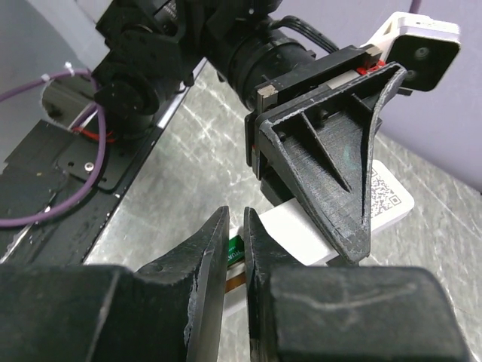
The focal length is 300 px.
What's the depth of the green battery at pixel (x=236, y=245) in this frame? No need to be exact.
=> Roughly 0.15m from the viewpoint.
